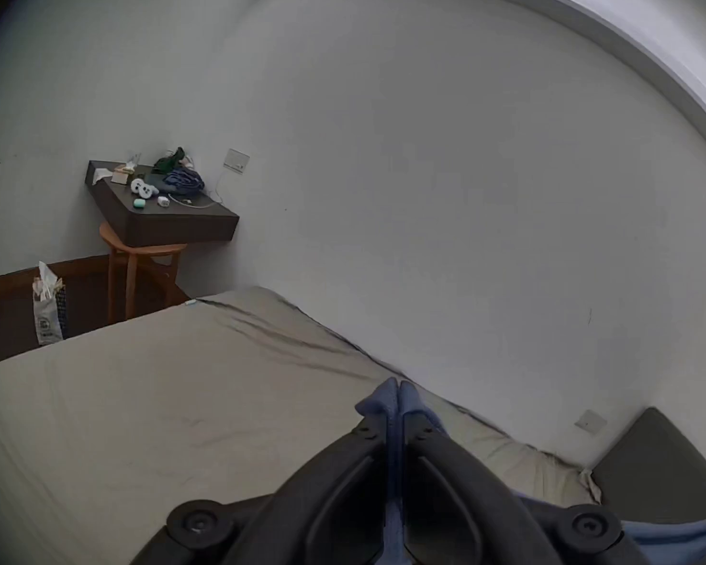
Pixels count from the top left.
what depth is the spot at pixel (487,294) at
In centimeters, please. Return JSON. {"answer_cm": 94.0}
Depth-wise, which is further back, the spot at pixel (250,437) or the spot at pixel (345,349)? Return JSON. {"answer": "spot at pixel (345,349)"}
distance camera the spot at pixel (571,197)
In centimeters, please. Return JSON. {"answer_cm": 76.5}
